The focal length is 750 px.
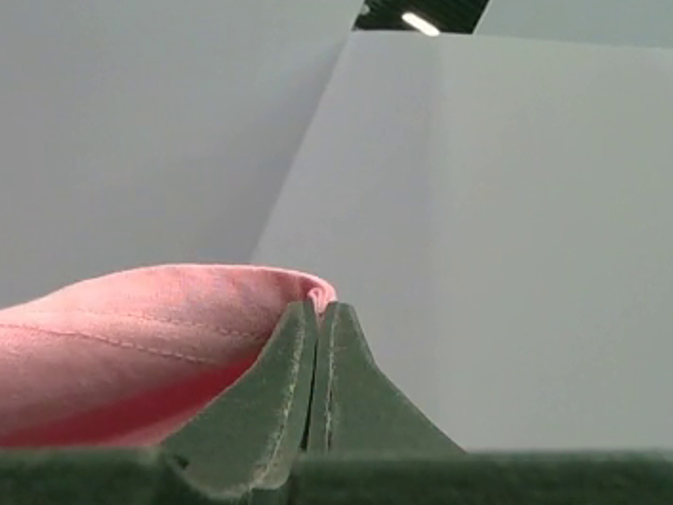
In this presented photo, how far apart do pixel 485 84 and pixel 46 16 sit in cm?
43.2

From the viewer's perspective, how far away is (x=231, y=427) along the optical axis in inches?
3.41

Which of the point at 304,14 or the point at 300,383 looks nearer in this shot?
the point at 300,383

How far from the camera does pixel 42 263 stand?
2.581 feet

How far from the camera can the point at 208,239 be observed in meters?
0.850

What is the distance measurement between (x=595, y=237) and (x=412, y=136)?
24.7cm

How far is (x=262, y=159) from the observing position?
2.796 ft

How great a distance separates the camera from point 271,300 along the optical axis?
17.5 centimetres

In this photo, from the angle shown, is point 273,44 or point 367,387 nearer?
point 367,387

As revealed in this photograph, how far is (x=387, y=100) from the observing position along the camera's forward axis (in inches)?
31.07

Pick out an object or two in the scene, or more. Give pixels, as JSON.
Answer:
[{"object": "t-shirt", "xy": [25, 351]}]

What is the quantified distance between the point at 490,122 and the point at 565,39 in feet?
1.050

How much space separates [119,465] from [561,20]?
3.152 feet

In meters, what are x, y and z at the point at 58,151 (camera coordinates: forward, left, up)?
(0.765, 0.284, 0.103)

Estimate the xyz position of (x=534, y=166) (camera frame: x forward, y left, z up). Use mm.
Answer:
(613, -164, 71)

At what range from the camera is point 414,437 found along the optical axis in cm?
8.3

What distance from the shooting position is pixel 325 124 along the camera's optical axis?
2.829 ft

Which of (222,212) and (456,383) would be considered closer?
(456,383)
